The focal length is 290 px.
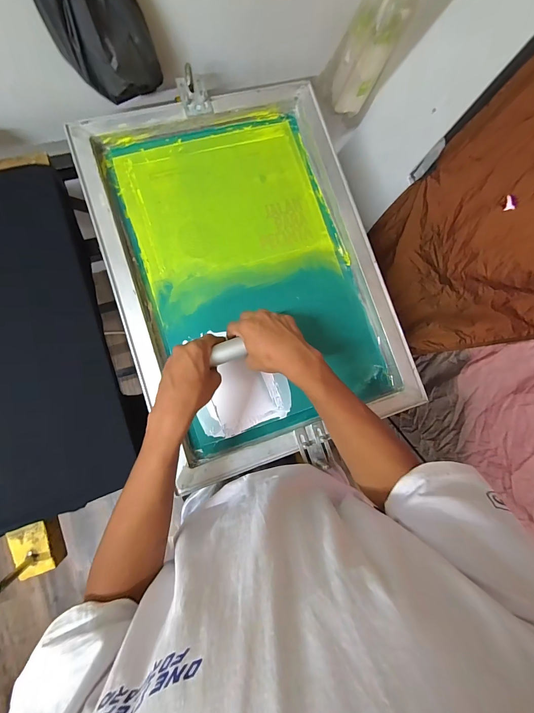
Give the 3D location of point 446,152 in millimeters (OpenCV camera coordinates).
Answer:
(369, -419, 602)

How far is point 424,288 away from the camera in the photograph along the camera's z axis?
0.756 metres

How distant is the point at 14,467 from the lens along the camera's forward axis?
0.459 metres

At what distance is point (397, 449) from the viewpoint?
1.122 feet

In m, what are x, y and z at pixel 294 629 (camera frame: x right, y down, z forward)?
(0.018, 0.180, 0.191)

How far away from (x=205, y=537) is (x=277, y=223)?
52.3 centimetres

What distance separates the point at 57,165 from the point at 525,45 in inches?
31.75

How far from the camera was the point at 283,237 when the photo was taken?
1.820ft

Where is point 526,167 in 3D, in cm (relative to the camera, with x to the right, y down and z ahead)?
(42.4, -30.9, 48.0)

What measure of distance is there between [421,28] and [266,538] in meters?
0.920

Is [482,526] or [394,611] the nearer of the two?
[394,611]

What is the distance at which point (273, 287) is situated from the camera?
0.543m

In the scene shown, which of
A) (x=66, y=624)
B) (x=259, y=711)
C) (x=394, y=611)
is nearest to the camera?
(x=259, y=711)

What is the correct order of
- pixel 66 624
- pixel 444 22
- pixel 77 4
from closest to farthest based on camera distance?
1. pixel 66 624
2. pixel 77 4
3. pixel 444 22

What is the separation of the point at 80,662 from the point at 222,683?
13.6 centimetres

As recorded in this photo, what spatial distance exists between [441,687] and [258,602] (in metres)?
0.115

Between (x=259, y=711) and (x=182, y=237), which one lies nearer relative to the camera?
(x=259, y=711)

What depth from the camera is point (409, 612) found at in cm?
18.8

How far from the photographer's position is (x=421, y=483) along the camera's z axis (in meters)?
0.315

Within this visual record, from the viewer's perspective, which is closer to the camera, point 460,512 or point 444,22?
point 460,512

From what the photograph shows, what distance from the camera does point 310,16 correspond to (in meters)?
0.607

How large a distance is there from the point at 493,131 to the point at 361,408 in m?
0.555

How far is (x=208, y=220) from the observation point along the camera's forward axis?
0.536 meters
